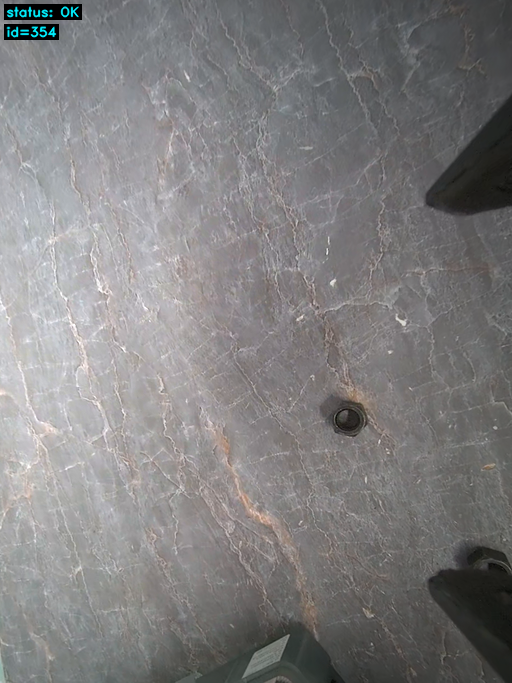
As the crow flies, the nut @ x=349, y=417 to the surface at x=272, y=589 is 14.7 cm.
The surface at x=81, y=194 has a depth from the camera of 31.6 cm.
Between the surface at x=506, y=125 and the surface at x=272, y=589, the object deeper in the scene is the surface at x=272, y=589.
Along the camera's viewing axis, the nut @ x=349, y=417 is 24.0 cm out.
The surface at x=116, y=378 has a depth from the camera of 30.6 cm.
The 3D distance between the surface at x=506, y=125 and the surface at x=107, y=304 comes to 28.2 cm.
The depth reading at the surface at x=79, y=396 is 31.8 cm.
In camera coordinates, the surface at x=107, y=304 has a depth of 30.8 cm.
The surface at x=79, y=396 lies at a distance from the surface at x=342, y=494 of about 22.2 cm.
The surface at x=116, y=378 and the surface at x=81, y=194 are 15.2 cm apart.
